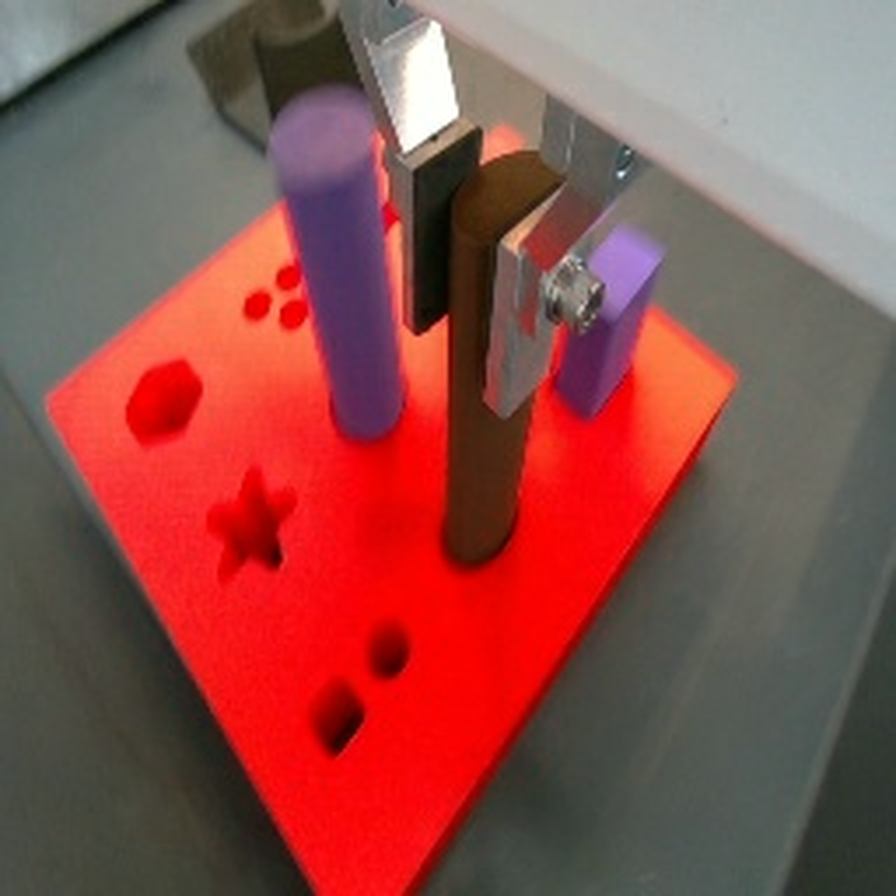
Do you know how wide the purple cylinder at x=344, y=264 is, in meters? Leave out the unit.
0.029

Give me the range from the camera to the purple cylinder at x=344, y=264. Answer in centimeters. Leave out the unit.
17.5

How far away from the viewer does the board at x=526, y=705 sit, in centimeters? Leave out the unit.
19.3

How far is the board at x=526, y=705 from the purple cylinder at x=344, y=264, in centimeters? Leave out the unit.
12.9

